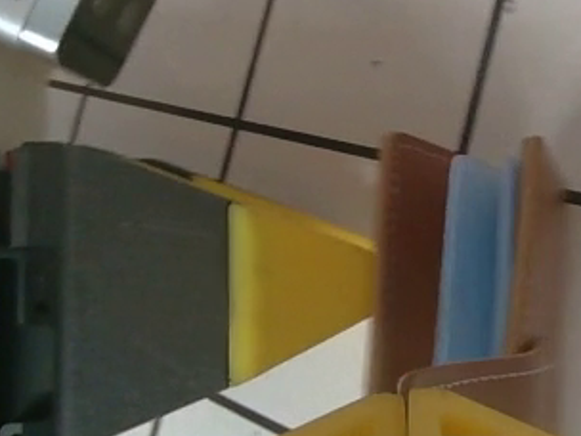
depth at point 106,423: 15cm.
point 310,366 distance from lens: 26cm.
point 249,243 depth value: 15cm.
depth to point 348,417: 8cm.
point 436,132 depth: 24cm.
